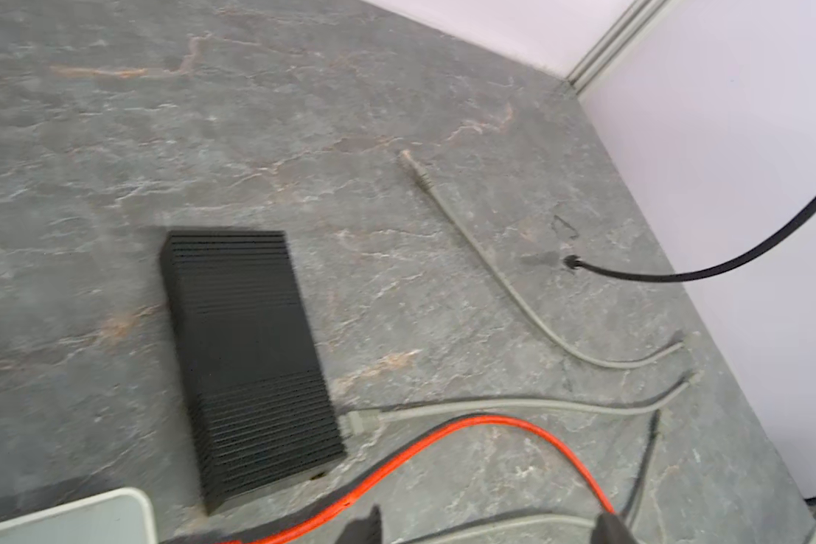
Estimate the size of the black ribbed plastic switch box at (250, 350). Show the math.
Physical size: about 14.1 cm
Edge pixels: (226, 229), (277, 486)
Size in the image = sqrt((277 - 226)^2 + (486 - 229)^2) = 262 px
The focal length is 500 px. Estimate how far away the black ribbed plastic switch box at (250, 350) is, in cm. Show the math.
Depth = focal length * physical size / size in the image = 500 * 14.1 / 262 = 26.9 cm
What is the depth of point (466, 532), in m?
0.318
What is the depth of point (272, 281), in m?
0.299
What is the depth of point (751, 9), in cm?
72.7
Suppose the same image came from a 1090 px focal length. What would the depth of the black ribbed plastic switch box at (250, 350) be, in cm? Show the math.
Depth = focal length * physical size / size in the image = 1090 * 14.1 / 262 = 58.7 cm
